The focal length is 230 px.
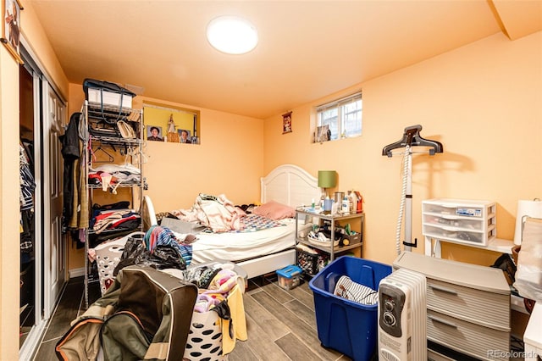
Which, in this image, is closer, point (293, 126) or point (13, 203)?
point (13, 203)

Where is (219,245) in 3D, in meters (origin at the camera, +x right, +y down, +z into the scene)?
(-0.51, 0.65, 2.28)

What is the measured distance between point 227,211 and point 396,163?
206 cm

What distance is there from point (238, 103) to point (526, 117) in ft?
10.1

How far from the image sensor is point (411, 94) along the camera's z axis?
229cm

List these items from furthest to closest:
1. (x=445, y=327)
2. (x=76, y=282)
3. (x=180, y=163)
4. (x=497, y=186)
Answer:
(x=180, y=163) → (x=76, y=282) → (x=497, y=186) → (x=445, y=327)

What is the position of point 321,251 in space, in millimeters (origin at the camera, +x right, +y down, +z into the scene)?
(590, 827, 2654)

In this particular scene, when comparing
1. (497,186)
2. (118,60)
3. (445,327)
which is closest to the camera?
(445,327)

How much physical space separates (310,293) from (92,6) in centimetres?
300

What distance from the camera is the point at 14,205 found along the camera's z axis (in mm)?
1205

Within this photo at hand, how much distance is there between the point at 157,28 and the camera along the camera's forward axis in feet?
5.66

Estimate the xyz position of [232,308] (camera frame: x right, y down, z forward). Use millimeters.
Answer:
(-204, 679, 1200)

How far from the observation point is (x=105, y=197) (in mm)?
2928

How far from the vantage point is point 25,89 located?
2.03 meters

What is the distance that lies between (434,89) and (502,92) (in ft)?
1.56

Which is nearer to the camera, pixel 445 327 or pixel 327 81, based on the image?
pixel 445 327

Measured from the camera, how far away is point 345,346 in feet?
5.14

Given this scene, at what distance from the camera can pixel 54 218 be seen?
217 cm

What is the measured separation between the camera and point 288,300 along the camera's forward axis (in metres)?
2.27

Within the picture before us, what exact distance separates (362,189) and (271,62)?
5.78ft

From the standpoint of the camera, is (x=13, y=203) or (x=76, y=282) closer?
(x=13, y=203)

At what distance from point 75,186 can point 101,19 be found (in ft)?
4.67

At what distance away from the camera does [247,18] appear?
1617 mm
